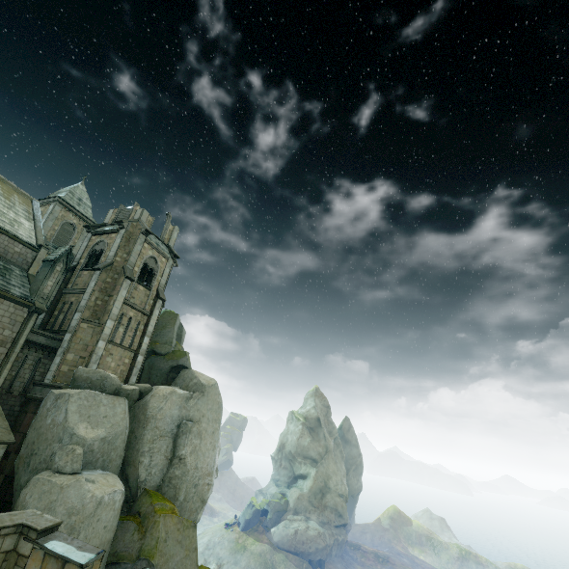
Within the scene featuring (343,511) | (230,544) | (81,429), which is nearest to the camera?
(81,429)

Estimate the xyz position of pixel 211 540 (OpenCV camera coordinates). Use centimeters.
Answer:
(-1201, 4199, 4995)

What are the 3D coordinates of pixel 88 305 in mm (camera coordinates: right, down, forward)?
(-15282, 1639, 23601)

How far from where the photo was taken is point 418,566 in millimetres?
59154

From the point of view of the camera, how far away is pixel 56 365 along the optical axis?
21.4 metres

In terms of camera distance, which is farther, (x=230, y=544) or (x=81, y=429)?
(x=230, y=544)

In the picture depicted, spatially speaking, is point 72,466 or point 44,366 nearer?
point 72,466

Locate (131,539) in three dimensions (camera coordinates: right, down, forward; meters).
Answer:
(-8.65, 14.41, 17.10)

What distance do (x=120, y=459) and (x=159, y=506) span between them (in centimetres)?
389

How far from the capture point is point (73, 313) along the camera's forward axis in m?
24.1

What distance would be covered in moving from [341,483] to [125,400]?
56.4 m

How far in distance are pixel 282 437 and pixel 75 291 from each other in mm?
57464

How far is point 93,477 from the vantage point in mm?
16322

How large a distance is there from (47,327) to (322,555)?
173 ft

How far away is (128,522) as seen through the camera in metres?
17.6

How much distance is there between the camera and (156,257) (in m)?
29.3

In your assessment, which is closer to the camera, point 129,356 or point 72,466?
point 72,466

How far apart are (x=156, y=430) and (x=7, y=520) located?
13.8 m

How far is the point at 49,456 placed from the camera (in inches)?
665

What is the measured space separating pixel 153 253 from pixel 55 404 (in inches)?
581

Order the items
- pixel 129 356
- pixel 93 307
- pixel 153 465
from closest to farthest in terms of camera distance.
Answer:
pixel 153 465 < pixel 93 307 < pixel 129 356

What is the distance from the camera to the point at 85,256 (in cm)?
2734

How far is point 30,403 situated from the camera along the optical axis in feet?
66.9
